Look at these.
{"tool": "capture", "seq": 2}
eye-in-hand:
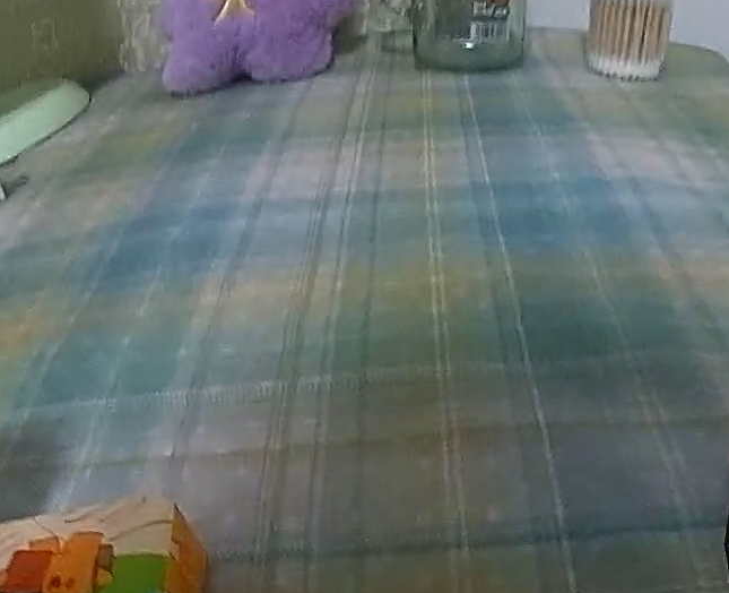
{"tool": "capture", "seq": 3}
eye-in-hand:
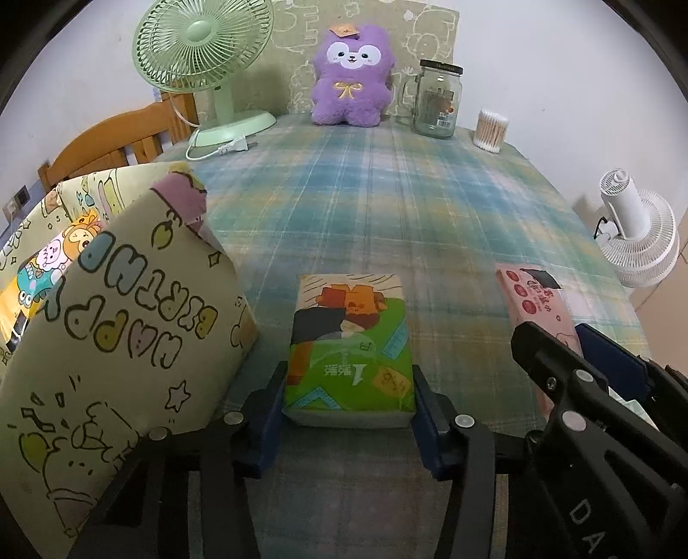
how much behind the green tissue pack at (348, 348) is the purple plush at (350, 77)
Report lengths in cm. 20.6 cm
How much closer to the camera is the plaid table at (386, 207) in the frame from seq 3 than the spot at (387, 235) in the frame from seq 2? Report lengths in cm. 5.3 cm
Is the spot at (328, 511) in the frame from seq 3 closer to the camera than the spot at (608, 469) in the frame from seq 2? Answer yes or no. yes
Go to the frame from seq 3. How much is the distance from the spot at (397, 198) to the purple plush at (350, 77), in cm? 28.1 cm
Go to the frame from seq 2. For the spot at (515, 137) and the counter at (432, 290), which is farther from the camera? the spot at (515, 137)
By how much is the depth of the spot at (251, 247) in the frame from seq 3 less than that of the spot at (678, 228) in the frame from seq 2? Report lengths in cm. 7.8 cm
